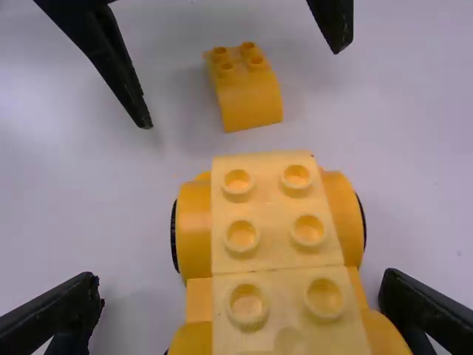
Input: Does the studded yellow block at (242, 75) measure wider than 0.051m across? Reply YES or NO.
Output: NO
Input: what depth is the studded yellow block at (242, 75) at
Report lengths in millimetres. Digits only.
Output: 150
